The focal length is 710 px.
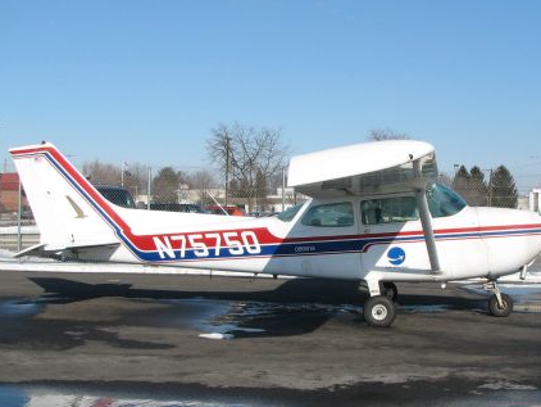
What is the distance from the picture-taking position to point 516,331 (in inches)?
385

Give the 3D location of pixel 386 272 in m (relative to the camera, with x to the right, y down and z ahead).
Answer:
(1.77, 1.06, 10.70)

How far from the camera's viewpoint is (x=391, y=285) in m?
12.4

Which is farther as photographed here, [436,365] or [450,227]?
[450,227]

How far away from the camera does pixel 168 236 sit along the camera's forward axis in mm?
11634

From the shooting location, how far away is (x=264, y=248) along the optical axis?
11315 millimetres

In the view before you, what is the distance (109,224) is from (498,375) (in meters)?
6.99

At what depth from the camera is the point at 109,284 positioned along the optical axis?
50.2 ft

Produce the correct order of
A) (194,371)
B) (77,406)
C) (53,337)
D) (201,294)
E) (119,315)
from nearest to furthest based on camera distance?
(77,406)
(194,371)
(53,337)
(119,315)
(201,294)

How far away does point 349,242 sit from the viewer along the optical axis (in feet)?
35.6

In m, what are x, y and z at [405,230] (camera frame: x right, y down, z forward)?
(2.05, 0.41, 10.64)

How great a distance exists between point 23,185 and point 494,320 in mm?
8011

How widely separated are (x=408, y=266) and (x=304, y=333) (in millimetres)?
2021

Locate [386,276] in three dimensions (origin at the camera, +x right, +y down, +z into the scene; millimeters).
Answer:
(1774, 1118, 10728)

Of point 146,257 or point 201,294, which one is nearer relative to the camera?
point 146,257

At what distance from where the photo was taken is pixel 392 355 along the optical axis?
830 cm

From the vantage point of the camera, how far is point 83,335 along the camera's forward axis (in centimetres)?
957

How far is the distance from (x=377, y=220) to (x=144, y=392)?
5.19m

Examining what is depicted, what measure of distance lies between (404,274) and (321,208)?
65.1 inches

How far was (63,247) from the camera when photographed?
1183cm

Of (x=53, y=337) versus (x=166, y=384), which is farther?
(x=53, y=337)

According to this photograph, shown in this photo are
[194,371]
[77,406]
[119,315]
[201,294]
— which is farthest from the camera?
[201,294]

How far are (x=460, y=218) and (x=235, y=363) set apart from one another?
4560mm
